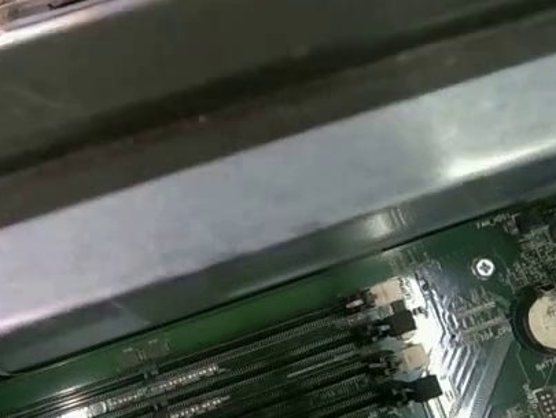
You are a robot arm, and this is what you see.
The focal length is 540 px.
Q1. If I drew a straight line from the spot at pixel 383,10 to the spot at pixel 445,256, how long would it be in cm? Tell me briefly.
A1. Somewhere around 16.7 cm.

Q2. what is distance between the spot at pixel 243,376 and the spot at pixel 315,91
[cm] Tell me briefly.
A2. 15.1 cm

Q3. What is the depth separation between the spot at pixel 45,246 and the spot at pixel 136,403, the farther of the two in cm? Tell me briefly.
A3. The spot at pixel 136,403 is farther by 13.7 cm.

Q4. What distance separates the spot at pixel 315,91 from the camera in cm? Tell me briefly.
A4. Close to 3.8 cm.

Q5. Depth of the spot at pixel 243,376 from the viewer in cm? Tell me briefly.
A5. The spot at pixel 243,376 sits about 17.5 cm away.

